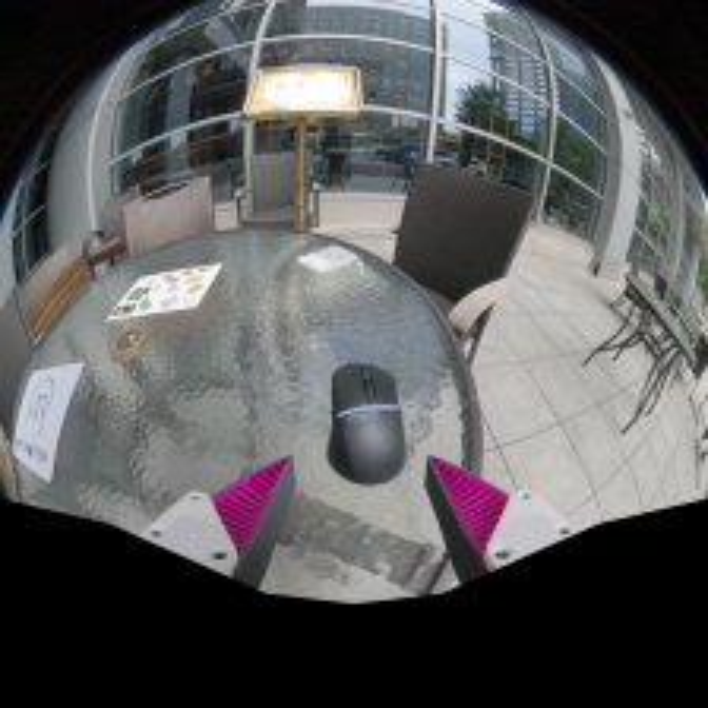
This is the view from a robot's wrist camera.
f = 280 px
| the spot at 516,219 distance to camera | 0.73 m |
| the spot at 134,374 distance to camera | 0.26 m |
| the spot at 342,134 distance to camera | 2.15 m |
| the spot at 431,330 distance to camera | 0.35 m |
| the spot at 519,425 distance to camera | 1.13 m |
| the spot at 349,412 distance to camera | 0.21 m |
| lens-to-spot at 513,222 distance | 0.74 m |
